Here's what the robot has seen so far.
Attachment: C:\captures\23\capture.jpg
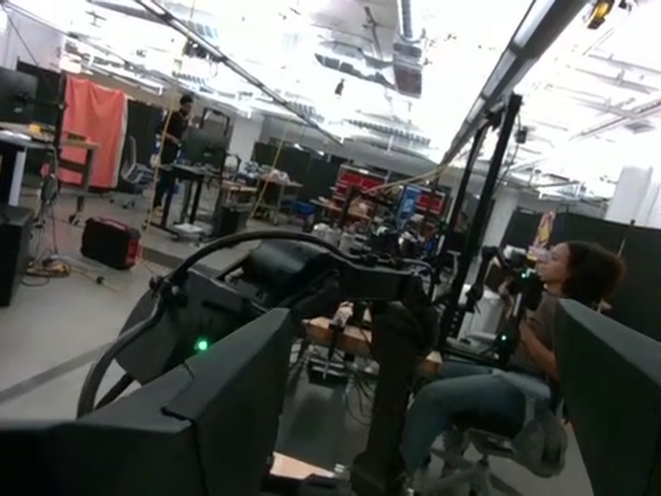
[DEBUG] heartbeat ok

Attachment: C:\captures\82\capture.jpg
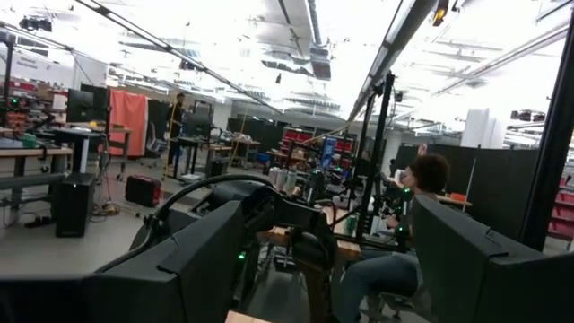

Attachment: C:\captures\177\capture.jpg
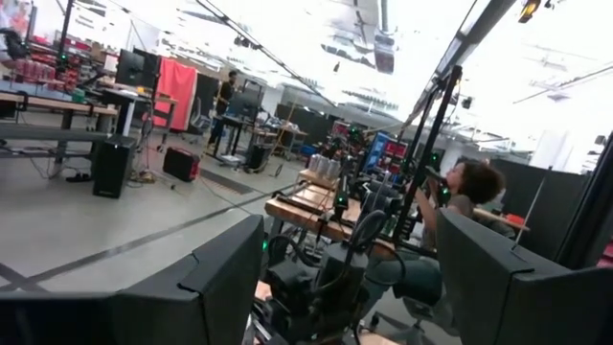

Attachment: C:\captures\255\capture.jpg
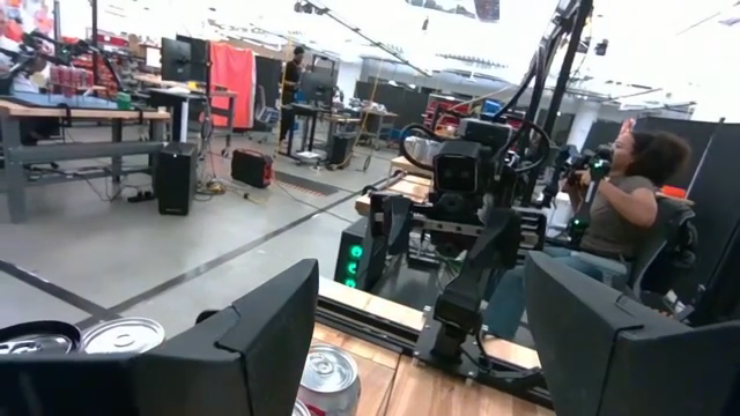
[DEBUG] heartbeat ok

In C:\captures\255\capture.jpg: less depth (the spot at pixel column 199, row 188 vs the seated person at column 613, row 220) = The seated person at column 613, row 220
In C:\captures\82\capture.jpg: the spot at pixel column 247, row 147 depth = 19.4 feet
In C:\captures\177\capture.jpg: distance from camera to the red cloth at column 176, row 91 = 18.9 feet
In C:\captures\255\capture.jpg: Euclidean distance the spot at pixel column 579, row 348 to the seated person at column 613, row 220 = 6.5 feet
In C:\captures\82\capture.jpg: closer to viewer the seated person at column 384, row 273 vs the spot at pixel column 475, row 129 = The seated person at column 384, row 273
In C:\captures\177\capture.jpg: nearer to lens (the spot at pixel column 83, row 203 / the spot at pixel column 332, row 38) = The spot at pixel column 83, row 203
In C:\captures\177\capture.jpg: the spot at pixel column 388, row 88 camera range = 17.6 feet
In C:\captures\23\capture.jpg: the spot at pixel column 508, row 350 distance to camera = 5.7 feet
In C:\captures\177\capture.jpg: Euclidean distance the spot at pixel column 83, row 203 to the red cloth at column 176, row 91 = 11.2 feet
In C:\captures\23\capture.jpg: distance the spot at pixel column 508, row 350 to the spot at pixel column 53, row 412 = 6.9 feet
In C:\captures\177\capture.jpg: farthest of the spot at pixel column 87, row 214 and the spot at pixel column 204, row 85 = The spot at pixel column 204, row 85
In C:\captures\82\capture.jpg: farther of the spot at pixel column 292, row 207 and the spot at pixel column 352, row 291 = The spot at pixel column 352, row 291
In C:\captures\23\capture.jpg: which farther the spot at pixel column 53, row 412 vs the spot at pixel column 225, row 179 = The spot at pixel column 225, row 179
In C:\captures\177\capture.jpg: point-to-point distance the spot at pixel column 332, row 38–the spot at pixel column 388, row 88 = 4.2 feet
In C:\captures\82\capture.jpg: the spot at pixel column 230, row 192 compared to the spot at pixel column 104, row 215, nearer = The spot at pixel column 230, row 192
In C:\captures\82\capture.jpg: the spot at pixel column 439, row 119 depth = 17.0 feet
